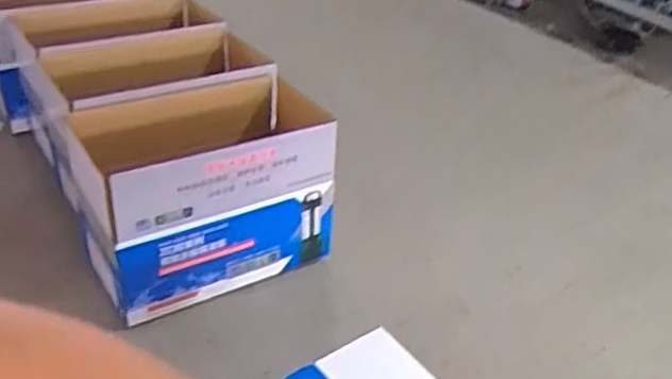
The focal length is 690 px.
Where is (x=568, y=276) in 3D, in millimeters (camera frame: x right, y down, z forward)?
(453, 169, 1349)

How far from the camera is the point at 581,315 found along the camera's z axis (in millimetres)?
1277

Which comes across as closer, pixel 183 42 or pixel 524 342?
pixel 524 342

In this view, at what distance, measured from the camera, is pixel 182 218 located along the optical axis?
1047mm

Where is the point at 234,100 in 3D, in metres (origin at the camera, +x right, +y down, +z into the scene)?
(-0.180, -0.157, 1.226)

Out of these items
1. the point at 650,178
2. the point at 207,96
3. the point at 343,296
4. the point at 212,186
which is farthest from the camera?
the point at 650,178

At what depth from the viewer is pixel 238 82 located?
1.210 m

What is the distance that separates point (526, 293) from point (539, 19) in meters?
1.363

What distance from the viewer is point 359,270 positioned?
4.271 feet

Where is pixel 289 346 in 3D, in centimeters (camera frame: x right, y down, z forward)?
(-8.8, 29.9, 131.9)

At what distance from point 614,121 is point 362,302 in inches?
38.70

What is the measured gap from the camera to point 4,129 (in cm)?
146.8

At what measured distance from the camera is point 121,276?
1.057 meters

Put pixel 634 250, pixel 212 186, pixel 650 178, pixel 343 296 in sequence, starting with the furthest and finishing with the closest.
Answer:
pixel 650 178
pixel 634 250
pixel 343 296
pixel 212 186

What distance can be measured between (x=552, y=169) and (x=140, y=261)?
97.7cm

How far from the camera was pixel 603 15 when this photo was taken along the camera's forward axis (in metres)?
2.193

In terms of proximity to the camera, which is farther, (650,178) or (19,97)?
(650,178)

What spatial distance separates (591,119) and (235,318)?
1.145 meters

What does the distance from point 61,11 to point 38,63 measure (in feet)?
0.408

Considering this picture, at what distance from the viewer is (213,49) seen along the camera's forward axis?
1.355 metres

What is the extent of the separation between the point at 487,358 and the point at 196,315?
0.488 metres

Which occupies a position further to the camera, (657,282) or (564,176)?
(564,176)

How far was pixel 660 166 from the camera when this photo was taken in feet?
5.811
